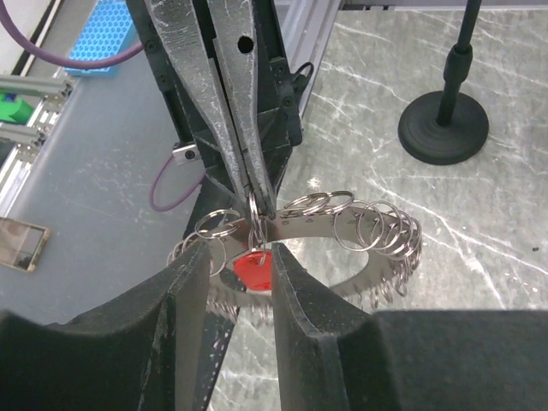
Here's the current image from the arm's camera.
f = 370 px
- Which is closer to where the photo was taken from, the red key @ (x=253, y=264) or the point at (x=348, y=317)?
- Between the red key @ (x=253, y=264) and the point at (x=348, y=317), the lens is nearest to the point at (x=348, y=317).
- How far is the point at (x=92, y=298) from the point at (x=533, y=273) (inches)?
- In the real scene, the point at (x=92, y=298) and the point at (x=533, y=273) are separated by 23.1 in, point to point.
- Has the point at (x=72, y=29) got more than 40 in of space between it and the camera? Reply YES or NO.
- YES
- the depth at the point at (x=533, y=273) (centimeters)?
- The depth of the point at (x=533, y=273) is 43.0 cm.
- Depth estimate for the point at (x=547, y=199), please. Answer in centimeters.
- The camera sees the point at (x=547, y=199) at a depth of 45.5 cm.
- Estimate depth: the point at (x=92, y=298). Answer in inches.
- Seen from the camera, the point at (x=92, y=298) lies at a depth of 21.9 in.
